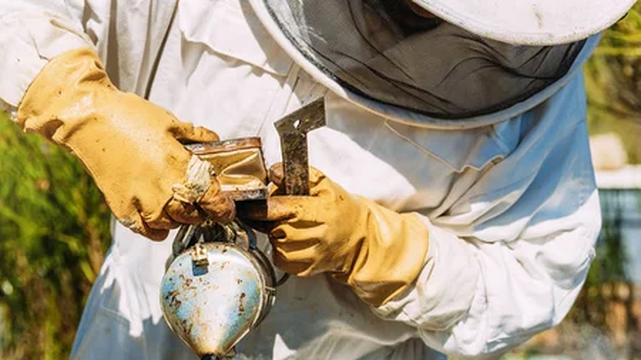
Find the distance between the spot at (524, 9) and the camera. In m, please. Digits only.
1.47
I need the actual distance from the yellow rubber glove near (126, 145) to the spot at (502, 222), not the on-screen one. In m, please. Digits only.
0.44
Estimate the distance between the camera and the yellow rubber glove near (126, 145). In m, please. Digits only.
1.54
